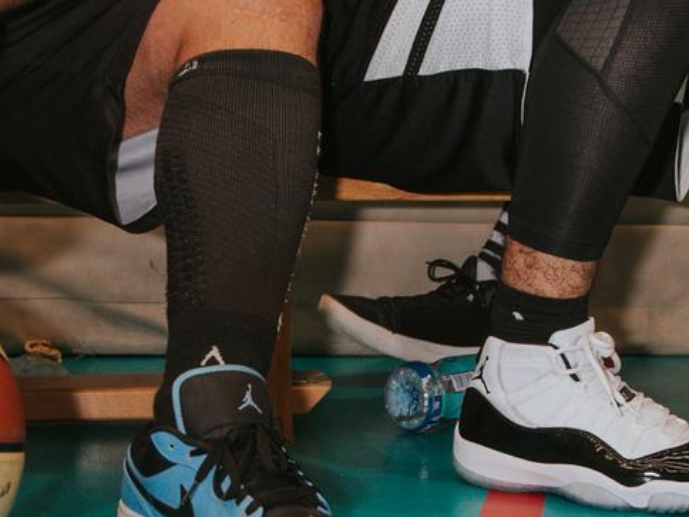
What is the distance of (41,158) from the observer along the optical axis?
1.51 meters

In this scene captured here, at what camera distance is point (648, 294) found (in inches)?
112

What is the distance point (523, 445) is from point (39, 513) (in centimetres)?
64

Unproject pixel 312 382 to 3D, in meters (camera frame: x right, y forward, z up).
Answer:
(-0.06, 2.05, -0.22)

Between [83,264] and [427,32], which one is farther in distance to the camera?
[83,264]

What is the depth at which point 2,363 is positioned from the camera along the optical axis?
44.6 inches

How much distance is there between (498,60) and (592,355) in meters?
0.41

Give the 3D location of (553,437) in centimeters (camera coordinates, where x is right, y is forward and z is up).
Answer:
(27, 150, -24)

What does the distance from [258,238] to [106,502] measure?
498 millimetres

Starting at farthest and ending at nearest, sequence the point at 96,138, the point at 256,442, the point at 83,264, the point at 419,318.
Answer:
the point at 83,264, the point at 419,318, the point at 96,138, the point at 256,442

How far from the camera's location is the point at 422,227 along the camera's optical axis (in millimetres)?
2789

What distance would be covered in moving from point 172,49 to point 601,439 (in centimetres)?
74

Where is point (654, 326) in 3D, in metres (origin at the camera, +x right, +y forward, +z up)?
(0.78, 2.86, -0.17)

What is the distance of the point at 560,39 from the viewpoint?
1492mm

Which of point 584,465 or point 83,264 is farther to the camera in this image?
point 83,264

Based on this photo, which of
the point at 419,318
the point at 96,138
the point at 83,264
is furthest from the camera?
the point at 83,264

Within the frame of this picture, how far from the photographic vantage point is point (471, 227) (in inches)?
111

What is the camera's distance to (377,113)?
1.61m

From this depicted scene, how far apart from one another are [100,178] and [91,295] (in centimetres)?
135

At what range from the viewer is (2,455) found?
1078mm

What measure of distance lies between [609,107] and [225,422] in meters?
0.65

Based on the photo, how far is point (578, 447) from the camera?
4.87 feet

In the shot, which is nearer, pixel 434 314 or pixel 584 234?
pixel 584 234
